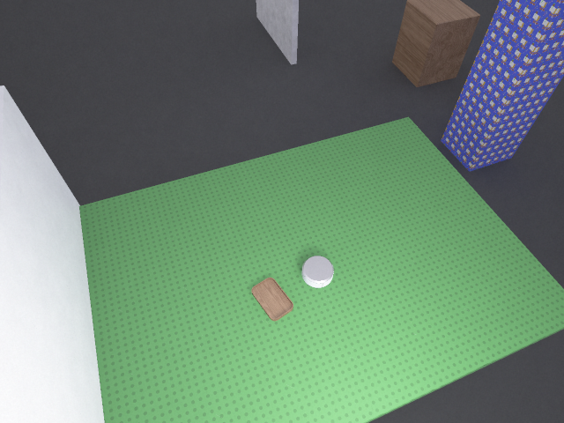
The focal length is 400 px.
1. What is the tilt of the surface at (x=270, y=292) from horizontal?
0 deg
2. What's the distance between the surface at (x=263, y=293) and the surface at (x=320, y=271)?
0.160 meters
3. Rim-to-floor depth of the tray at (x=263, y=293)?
0.008 meters
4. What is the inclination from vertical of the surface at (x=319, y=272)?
90 deg
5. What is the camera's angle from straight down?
38 deg
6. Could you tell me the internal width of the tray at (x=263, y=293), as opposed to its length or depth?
0.066 meters
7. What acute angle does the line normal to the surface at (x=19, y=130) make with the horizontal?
0 deg
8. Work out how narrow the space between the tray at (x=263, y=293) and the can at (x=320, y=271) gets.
0.064 meters
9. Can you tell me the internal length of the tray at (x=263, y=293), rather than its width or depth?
0.106 meters
